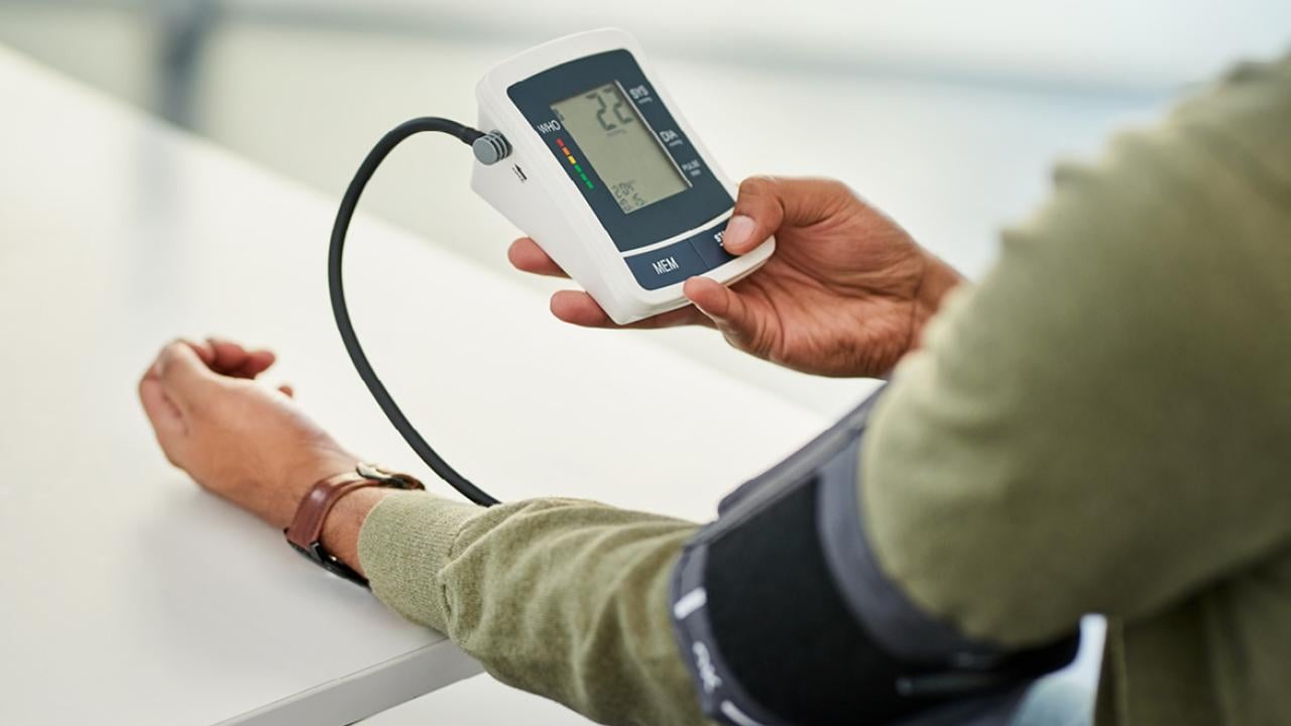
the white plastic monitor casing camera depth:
1003 mm.
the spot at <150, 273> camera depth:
1316 mm.
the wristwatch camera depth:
987 mm.
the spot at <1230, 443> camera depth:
676 mm.
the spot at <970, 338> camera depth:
688 mm.
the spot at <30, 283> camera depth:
1248 mm.
